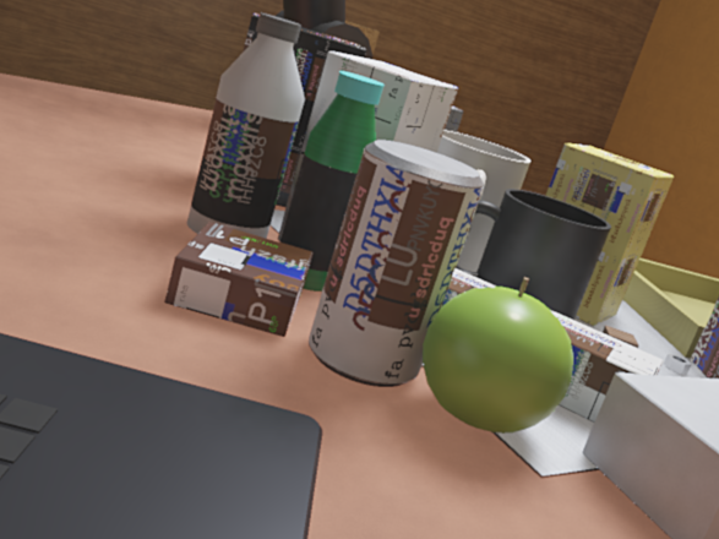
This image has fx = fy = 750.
Q1. Which has more distance from the camera: the box at [239, 278] or the mug at [542, 249]?
A1. The mug

Q2. Is the bottle at [331, 173] less than 1000 millimetres from the camera? Return a boolean.
A2. True

Q3. The point at [244, 180] closer than 1000 millimetres to the lens? Return a boolean.
A3. True

Q4. Guess how far the point at [564, 299] is from the lens. Use mm. No need to be exact. Spell it out.
A4. Five hundred twenty-six millimetres

Q5. Is the point at [355, 172] or the point at [332, 464] the nearer one?
A5. The point at [332, 464]

Q6. What's nearer the camera in this picture, the point at [350, 83] or the point at [673, 278]?
A6. The point at [350, 83]

